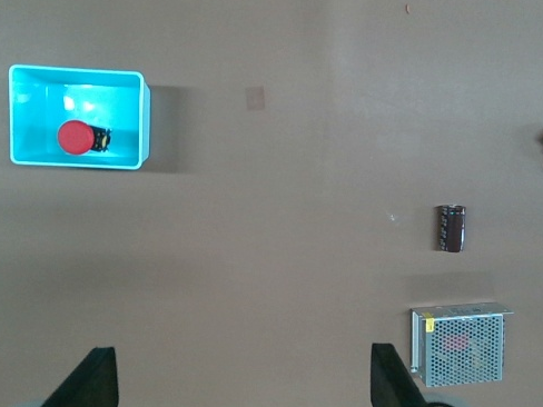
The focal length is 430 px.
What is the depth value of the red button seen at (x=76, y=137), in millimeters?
Around 475 millimeters

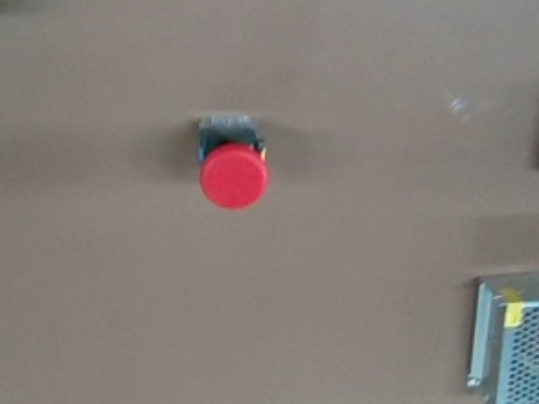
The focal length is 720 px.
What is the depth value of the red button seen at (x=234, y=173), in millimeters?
Around 404 millimeters

